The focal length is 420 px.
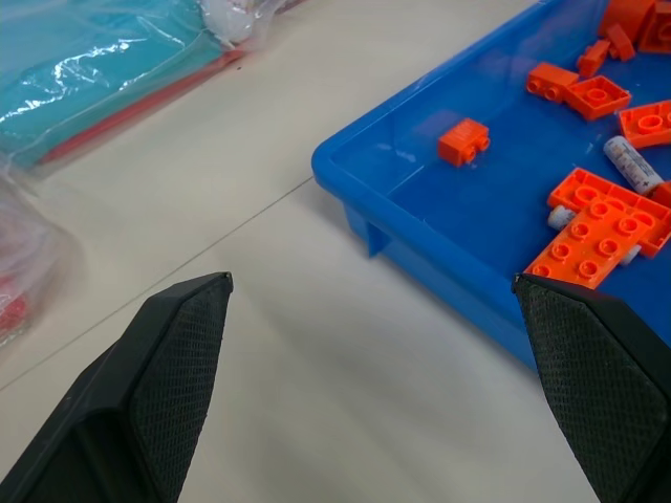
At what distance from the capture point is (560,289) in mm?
84

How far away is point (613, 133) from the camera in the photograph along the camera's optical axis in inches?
10.60

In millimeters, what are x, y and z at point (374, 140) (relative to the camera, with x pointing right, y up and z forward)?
(23, 67, 242)

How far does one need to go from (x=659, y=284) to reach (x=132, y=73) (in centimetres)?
41.3

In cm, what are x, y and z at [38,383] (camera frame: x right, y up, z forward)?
(-17.9, -7.8, 24.3)

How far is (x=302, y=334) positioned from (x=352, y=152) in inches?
4.24

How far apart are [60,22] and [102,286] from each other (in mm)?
246

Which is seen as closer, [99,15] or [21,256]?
[21,256]

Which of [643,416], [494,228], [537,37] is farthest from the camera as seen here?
[537,37]

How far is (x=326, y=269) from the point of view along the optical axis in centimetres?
25.5

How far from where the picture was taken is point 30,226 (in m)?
0.30

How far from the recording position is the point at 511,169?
27.1 centimetres

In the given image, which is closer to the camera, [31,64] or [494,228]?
[494,228]

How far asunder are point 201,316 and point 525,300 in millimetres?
74

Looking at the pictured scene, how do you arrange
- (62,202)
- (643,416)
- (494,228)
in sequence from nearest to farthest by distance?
1. (643,416)
2. (494,228)
3. (62,202)

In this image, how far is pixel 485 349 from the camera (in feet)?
0.69

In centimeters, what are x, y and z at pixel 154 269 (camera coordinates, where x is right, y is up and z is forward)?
(-12.4, -1.1, 28.0)

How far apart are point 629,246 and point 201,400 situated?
21.4cm

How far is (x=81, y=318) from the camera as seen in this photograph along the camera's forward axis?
26.5cm

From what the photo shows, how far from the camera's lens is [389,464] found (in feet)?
0.60

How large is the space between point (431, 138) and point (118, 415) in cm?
25.5

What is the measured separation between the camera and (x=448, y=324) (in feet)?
0.73

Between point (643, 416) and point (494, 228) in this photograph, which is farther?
point (494, 228)
